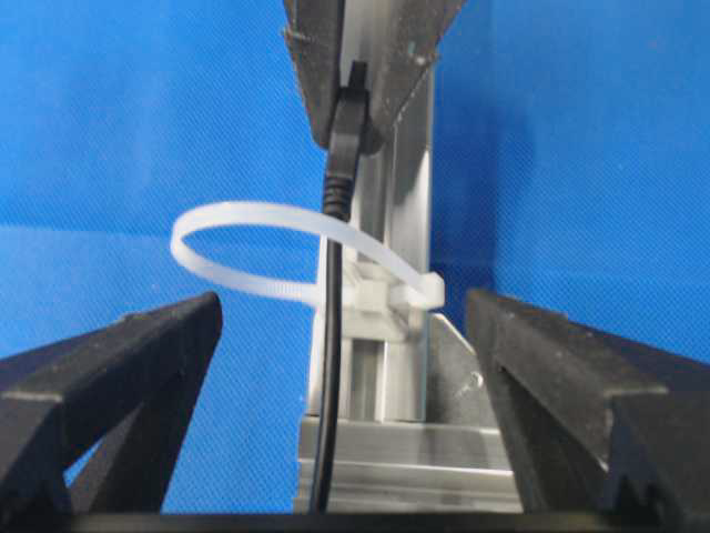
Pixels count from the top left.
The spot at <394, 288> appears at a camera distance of 17.9cm.
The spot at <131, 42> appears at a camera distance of 25.3cm.
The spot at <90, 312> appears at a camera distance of 21.5cm.
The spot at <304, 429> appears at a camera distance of 17.4cm.
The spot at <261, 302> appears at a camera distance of 21.4cm.
